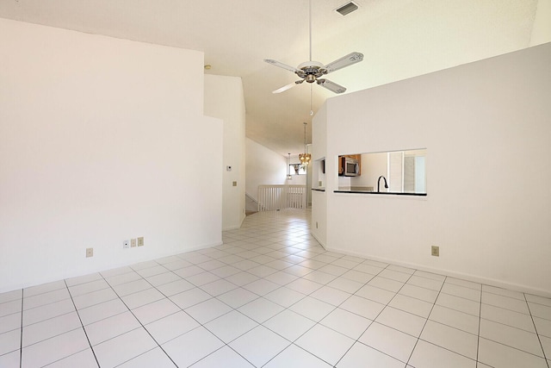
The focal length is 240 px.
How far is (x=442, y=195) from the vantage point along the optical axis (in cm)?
307

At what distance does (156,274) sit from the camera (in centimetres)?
311

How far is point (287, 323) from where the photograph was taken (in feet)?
6.66

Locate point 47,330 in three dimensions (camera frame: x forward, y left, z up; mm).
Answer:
(1939, 1858, -1194)

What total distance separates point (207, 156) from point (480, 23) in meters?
4.41

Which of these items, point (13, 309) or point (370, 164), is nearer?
point (13, 309)

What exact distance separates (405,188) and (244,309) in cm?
493

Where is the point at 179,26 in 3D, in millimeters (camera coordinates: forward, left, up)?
(3492, 1410, 2315)

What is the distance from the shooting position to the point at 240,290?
265 cm

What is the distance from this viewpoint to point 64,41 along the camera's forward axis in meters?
3.06

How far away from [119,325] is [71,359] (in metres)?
0.41

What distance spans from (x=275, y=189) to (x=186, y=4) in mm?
7815

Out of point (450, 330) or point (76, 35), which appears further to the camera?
point (76, 35)

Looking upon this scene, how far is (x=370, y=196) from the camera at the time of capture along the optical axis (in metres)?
3.68

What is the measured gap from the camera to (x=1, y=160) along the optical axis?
2.65 meters

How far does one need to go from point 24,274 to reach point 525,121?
5.88 metres

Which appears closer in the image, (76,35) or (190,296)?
(190,296)

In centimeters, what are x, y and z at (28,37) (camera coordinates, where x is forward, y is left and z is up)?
(286, 297, 176)

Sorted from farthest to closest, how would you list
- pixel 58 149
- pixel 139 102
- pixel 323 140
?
1. pixel 323 140
2. pixel 139 102
3. pixel 58 149

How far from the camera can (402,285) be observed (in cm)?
278

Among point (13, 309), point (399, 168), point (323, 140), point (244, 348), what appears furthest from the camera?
point (399, 168)

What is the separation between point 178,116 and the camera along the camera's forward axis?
13.0 ft

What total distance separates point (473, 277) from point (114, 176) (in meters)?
4.84
